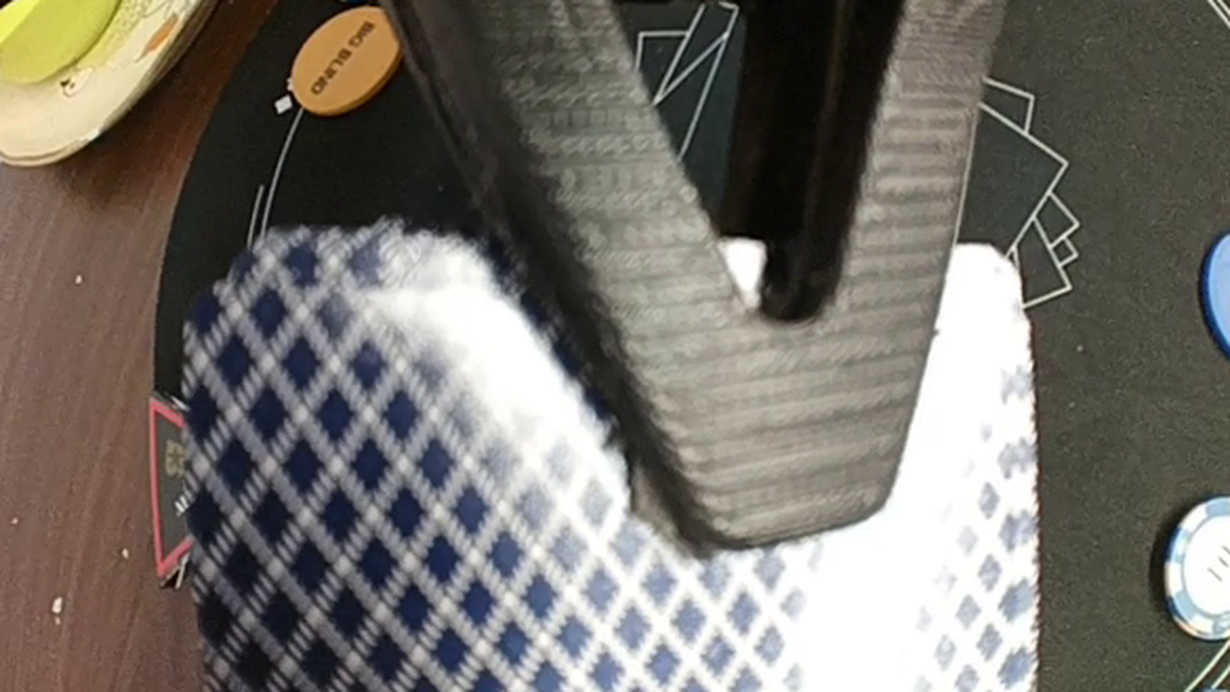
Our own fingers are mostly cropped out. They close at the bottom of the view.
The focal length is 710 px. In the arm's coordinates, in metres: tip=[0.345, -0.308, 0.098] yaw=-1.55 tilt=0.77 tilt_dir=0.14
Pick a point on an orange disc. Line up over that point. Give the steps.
Orange disc: pixel (347, 59)
Going straight down, the gripper lands at: (699, 664)
Offset right in the image ~ -0.141 m
Offset up in the image ~ 0.180 m
Image right, in the arm's axes = (cos(yaw), sin(yaw)) = (cos(-1.55), sin(-1.55)) = (0.021, -1.000)
Image up, in the arm's axes = (-sin(yaw), cos(yaw)) = (1.000, 0.021)
Move = offset right * image right + offset up * image up = -0.141 * (0.021, -1.000) + 0.180 * (1.000, 0.021) = (0.177, 0.145) m
New position = tip + move = (0.345, -0.308) + (0.177, 0.145) = (0.522, -0.163) m
Distance to move = sqrt(0.177**2 + 0.145**2) = 0.229 m
Lined up before moving (within 0.02 m)? 0.229 >= 0.02, so no
